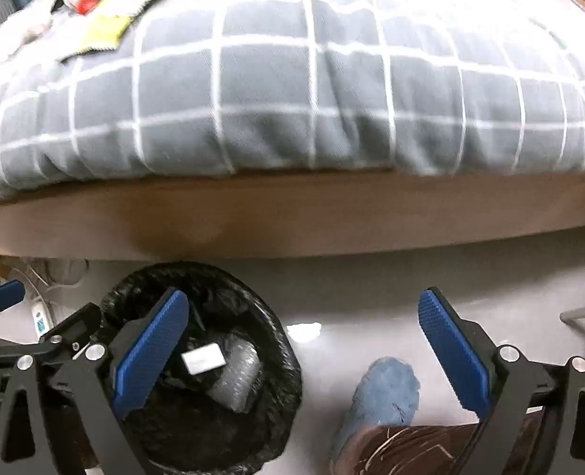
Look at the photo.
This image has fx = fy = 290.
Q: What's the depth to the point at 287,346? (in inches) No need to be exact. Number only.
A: 12
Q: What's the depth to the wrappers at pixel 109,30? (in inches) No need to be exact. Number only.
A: 5
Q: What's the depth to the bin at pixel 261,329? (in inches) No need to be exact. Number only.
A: 13
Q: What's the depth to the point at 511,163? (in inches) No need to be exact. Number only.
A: 6
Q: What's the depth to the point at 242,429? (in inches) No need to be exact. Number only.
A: 14
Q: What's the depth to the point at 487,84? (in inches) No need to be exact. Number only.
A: 5
